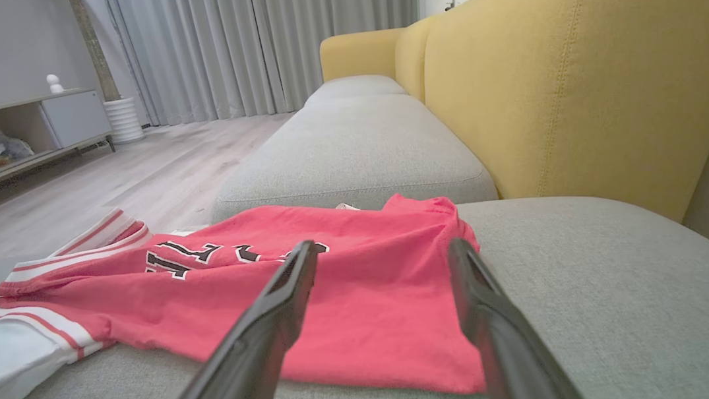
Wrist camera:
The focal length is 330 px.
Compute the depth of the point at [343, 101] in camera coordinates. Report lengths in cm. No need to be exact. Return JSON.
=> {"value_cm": 136}
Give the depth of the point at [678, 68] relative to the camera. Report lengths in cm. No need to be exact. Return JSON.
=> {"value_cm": 42}
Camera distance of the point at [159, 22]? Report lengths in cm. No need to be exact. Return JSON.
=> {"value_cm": 329}
